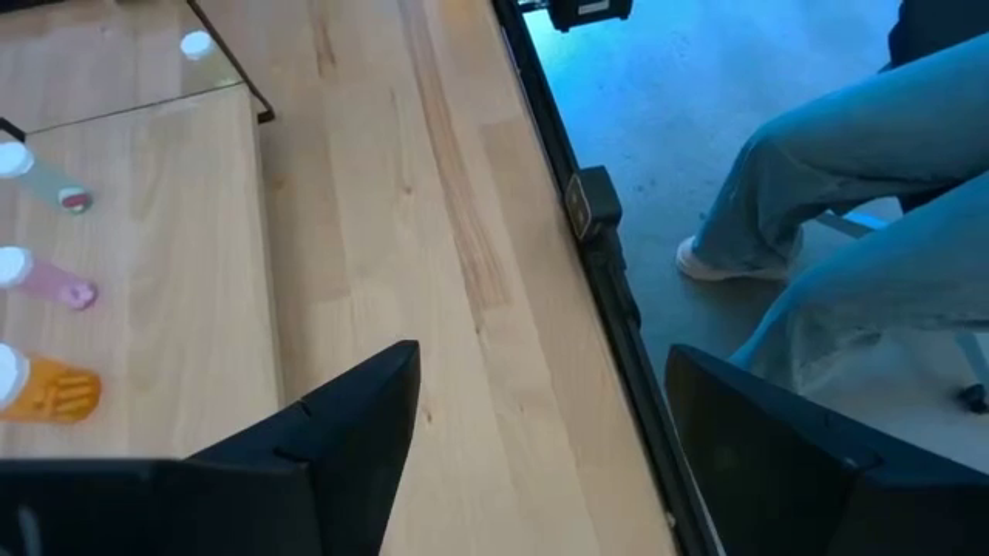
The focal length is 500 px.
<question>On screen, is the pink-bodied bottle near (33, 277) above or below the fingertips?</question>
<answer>Above.</answer>
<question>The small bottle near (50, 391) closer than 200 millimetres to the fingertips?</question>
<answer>No.</answer>
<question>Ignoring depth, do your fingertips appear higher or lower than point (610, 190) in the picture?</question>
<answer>Lower.</answer>
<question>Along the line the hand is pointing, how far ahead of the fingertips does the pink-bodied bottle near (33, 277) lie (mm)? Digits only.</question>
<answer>211</answer>
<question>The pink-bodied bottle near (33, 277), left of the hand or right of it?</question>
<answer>left</answer>
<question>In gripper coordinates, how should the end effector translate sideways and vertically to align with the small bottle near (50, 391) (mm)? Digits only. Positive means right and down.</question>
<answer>[-294, 115]</answer>
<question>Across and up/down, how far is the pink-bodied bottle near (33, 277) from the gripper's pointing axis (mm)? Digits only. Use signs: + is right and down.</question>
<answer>[-319, 52]</answer>
